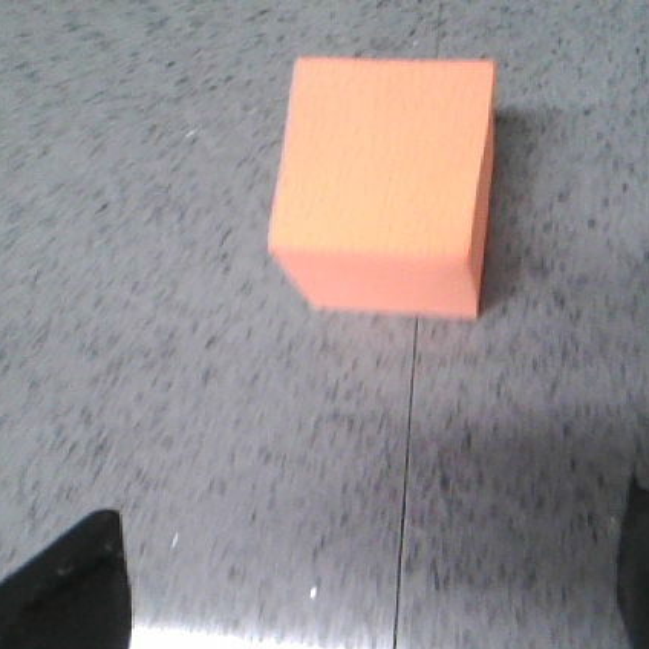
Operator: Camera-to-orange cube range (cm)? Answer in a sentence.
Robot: The estimated depth of the orange cube from the camera is 21.8 cm.
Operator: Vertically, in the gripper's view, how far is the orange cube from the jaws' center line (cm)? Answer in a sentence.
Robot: Measured in the wrist cam image, the orange cube's vertical distance from the end effector's aim line is 3.8 cm up.
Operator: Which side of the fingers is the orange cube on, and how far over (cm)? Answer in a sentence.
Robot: The off-center distance of the orange cube from the gripper centerline is 0.3 cm to the right.
